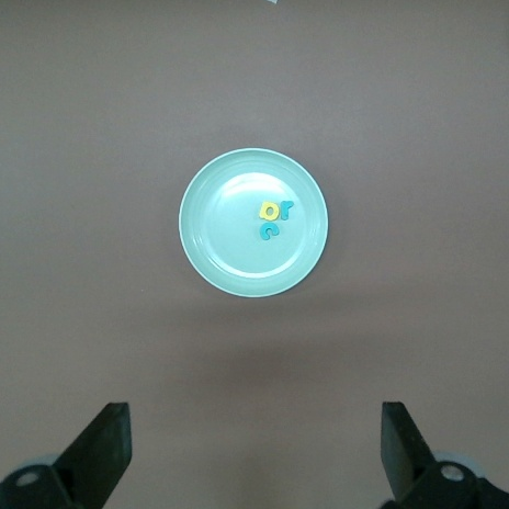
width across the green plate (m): 0.200
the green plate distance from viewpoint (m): 0.588
